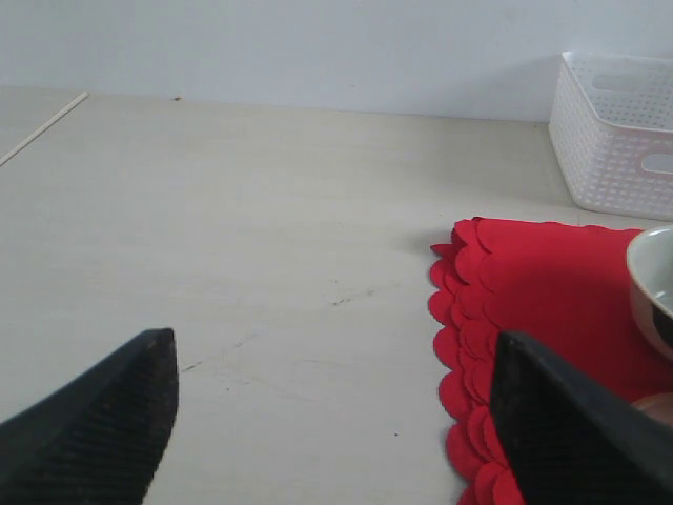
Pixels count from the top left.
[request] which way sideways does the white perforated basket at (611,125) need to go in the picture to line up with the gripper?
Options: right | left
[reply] left
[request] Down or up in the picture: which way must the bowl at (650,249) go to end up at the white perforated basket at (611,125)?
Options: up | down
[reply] up
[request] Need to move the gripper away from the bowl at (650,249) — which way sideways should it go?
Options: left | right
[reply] left
